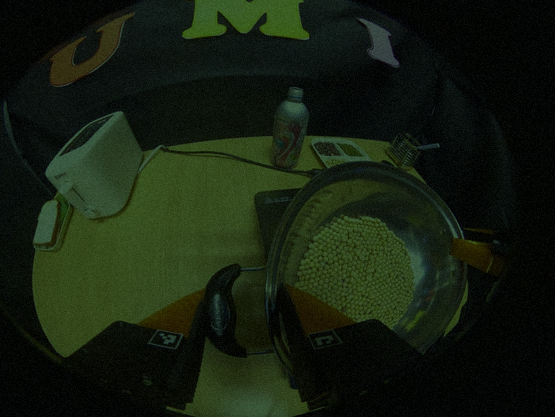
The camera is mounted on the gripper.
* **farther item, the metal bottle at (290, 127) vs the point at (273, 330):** metal bottle at (290, 127)
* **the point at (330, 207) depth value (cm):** 19.6
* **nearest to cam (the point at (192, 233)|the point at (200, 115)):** point at (192, 233)
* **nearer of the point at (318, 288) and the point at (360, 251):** point at (318, 288)
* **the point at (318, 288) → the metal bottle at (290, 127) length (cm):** 23.7
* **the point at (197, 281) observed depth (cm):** 17.6
